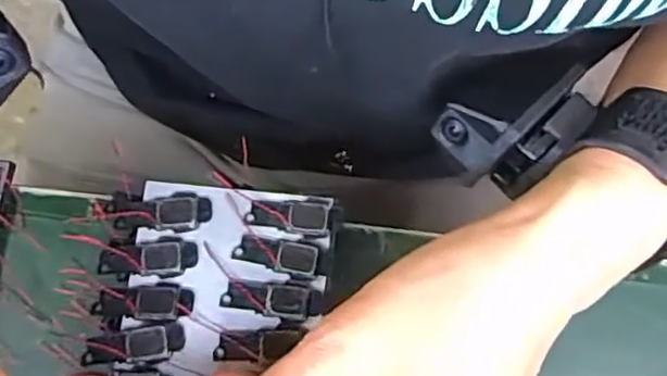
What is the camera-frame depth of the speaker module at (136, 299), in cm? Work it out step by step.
Edges: (92, 305), (193, 305)
Real span parallel to the image plane ≈ 4.1 cm
Span in pixels = 193 − 92 = 101 px
Focal length ≈ 680 px
Distance = focal length × real span ÷ span in pixels = 680 × 4.1 ÷ 101 = 27.6 cm
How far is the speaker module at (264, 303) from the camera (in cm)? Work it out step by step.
Edges: (222, 294), (321, 307)
Real span parallel to the image plane ≈ 4.1 cm
Span in pixels = √((321 − 222)² + (307 − 294)²) = 100 px
Distance = focal length × real span ÷ span in pixels = 680 × 4.1 ÷ 100 = 27.9 cm
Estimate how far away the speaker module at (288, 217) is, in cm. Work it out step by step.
Edges: (251, 206), (329, 220)
Real span parallel to the image plane ≈ 3.3 cm
Span in pixels = √((329 − 251)² + (220 − 206)²) = 79 px
Distance = focal length × real span ÷ span in pixels = 680 × 3.3 ÷ 79 = 28.4 cm
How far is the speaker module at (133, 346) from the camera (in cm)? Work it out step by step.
Edges: (82, 356), (185, 339)
Real span parallel to the image plane ≈ 4.2 cm
Span in pixels = √((185 − 82)² + (356 − 339)²) = 104 px
Distance = focal length × real span ÷ span in pixels = 680 × 4.2 ÷ 104 = 27.5 cm
